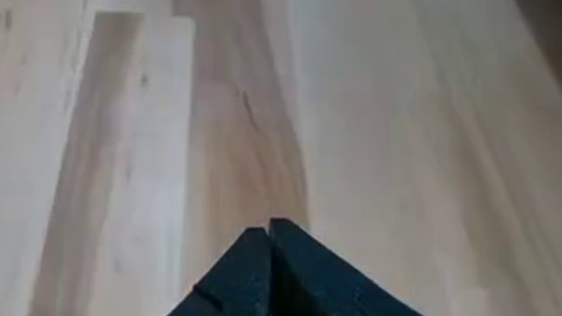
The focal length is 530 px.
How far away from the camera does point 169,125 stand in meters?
0.198

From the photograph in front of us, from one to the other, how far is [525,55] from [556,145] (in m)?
0.054

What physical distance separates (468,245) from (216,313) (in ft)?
0.485

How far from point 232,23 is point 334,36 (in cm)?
4.8

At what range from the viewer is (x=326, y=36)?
246 millimetres

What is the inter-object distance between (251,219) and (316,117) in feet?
0.184

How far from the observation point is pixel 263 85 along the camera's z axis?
22.0 centimetres

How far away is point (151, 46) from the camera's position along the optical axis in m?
0.221

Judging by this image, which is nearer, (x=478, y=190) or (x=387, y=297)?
(x=387, y=297)

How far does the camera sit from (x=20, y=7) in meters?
0.219

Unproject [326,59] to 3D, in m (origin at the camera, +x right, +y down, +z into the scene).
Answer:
(0.019, -0.044, 0.237)

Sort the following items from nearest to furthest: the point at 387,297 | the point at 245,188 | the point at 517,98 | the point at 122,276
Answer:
the point at 387,297
the point at 122,276
the point at 245,188
the point at 517,98

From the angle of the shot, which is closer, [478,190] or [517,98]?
[478,190]

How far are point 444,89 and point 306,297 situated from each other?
0.186 meters

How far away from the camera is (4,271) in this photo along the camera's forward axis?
0.500ft

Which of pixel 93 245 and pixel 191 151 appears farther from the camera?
pixel 191 151

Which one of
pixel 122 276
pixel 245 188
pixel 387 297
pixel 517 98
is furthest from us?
pixel 517 98

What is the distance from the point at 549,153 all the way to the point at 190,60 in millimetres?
153

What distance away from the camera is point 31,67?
20.1 centimetres

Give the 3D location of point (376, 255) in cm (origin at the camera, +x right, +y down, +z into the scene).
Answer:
(3.2, 3.3, 18.3)

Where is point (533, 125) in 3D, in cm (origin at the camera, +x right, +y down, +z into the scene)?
(10.6, -1.4, 23.7)

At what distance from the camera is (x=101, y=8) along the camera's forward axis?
22.9cm

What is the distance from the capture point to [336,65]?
0.773 feet
